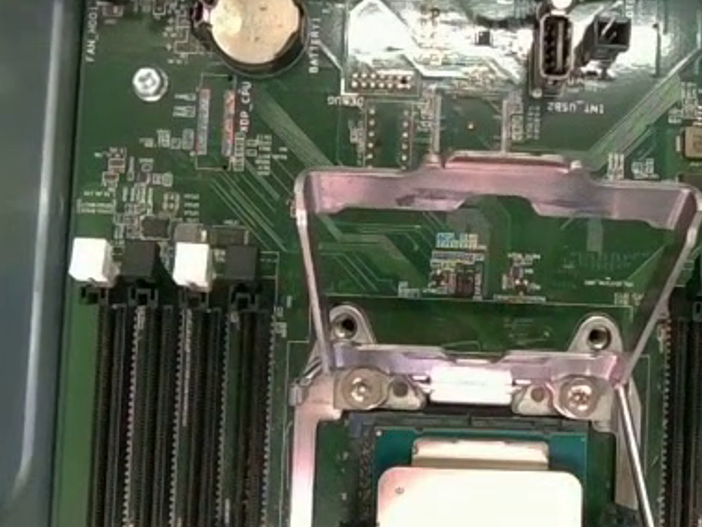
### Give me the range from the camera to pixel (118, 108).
171 mm.

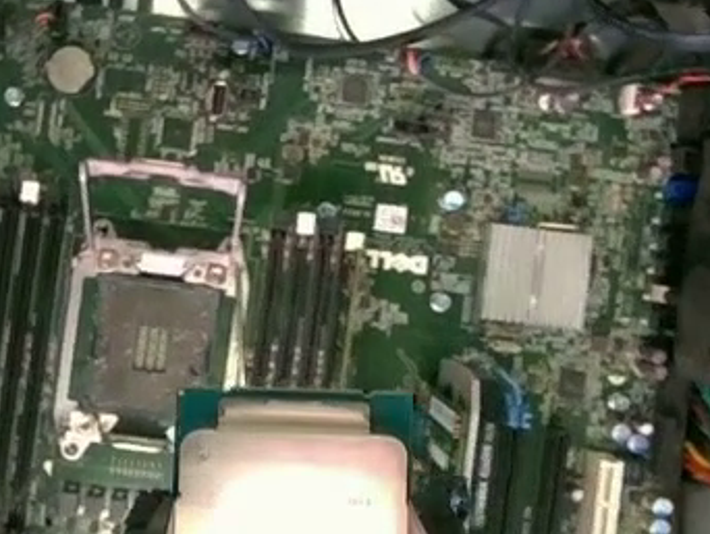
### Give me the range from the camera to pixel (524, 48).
368 mm.

